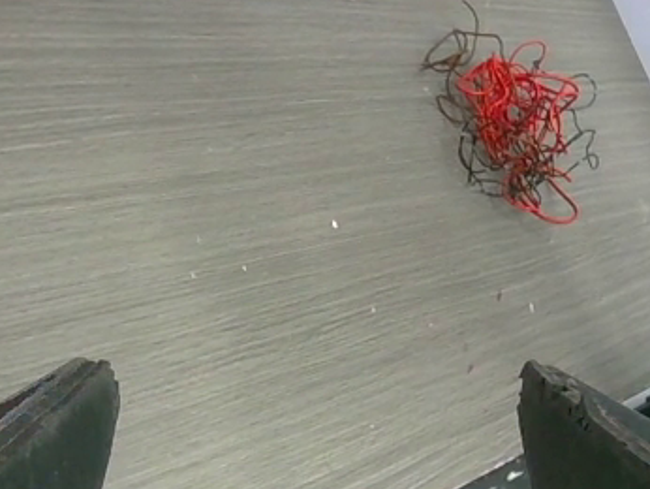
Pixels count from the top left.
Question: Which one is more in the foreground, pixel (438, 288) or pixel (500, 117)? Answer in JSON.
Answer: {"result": "pixel (438, 288)"}

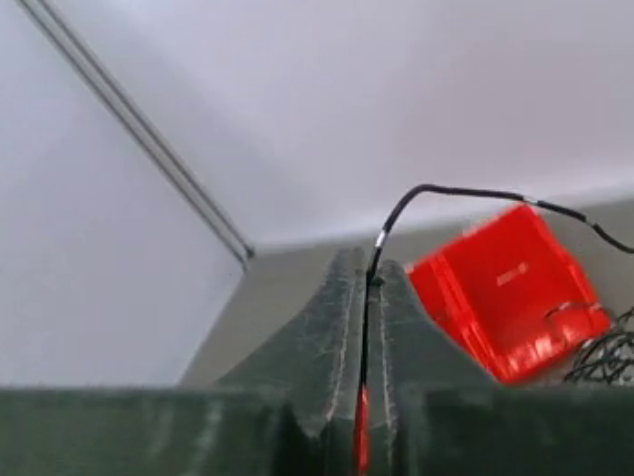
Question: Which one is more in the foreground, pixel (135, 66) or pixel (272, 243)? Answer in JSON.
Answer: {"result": "pixel (135, 66)"}

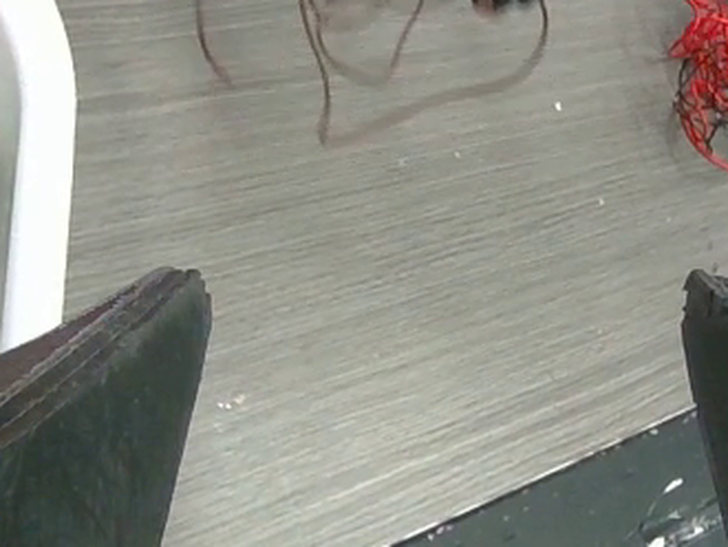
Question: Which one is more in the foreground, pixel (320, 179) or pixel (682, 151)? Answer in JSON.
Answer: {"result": "pixel (320, 179)"}

